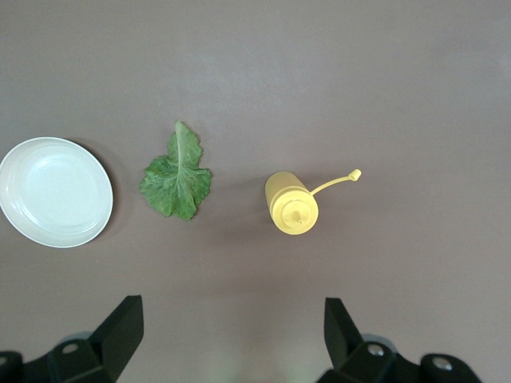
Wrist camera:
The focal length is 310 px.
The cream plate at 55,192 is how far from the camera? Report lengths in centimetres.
55.6 centimetres.

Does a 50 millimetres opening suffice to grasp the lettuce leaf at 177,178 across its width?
No.

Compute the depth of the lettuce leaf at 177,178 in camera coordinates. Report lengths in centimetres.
54.0 centimetres.

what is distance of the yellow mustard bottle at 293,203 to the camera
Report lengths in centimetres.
40.1 centimetres.

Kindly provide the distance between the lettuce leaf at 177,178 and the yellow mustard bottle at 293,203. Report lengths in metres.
0.235 metres.

